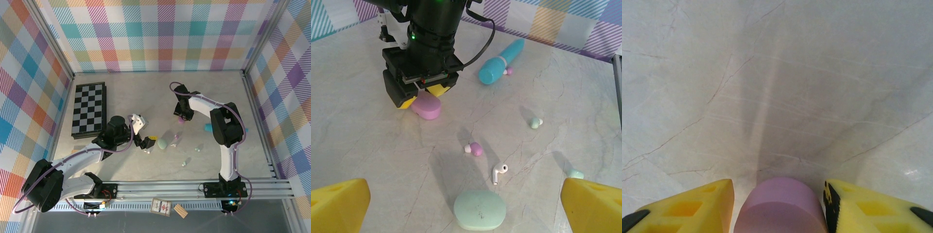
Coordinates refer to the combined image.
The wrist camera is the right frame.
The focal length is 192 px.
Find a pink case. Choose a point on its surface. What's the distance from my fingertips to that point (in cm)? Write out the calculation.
Where the fingertips would meet: at (778, 188), depth ≈ 9.3 cm
Pink case: at (782, 208), depth ≈ 7.5 cm
Forward = object depth − fingertip depth = 7.5 − 9.3 = -1.8 cm
Right of the fingertips ≈ 0.1 cm
Down from the fingertips ≈ 0.1 cm
Straight-line distance = √(forward² + right² + down²) = √((-1.8)² + 0.1² + 0.1²) = 1.8 cm
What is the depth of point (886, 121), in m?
0.084
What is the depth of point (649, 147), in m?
0.106
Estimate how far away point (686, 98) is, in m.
0.096
